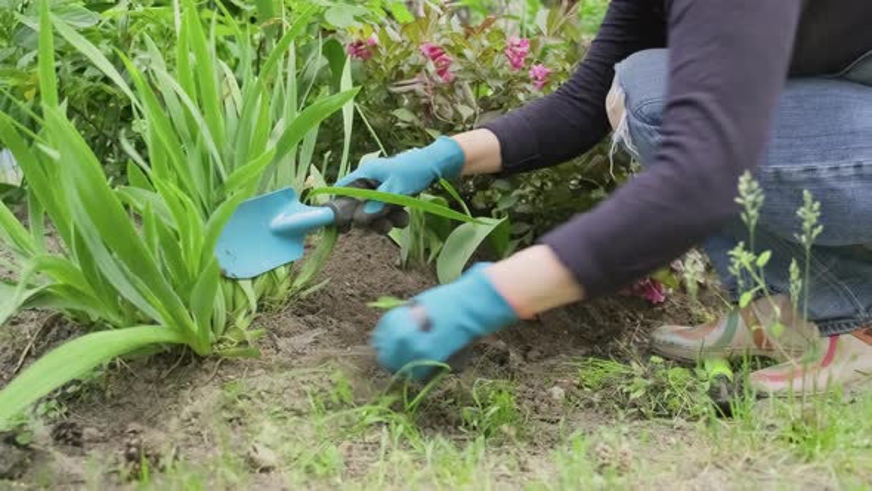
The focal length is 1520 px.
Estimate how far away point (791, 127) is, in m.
2.020
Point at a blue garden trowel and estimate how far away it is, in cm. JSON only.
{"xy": [274, 231], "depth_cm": 206.9}
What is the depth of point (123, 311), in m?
1.949
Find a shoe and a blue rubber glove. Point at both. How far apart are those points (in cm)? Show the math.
Shoe: at (739, 334), depth ≈ 221.9 cm
Blue rubber glove: at (441, 324), depth ≈ 170.1 cm
Offset in the image plane ≈ 43.8 cm
Depth offset = 221.9 - 170.1 = 51.8 cm
Straight-line distance = sqrt(offset in the image plane^2 + depth offset^2) = sqrt(43.8^2 + 51.8^2) = 67.8 cm
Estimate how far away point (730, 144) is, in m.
1.677
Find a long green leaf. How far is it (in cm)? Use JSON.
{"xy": [111, 224], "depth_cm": 182.4}
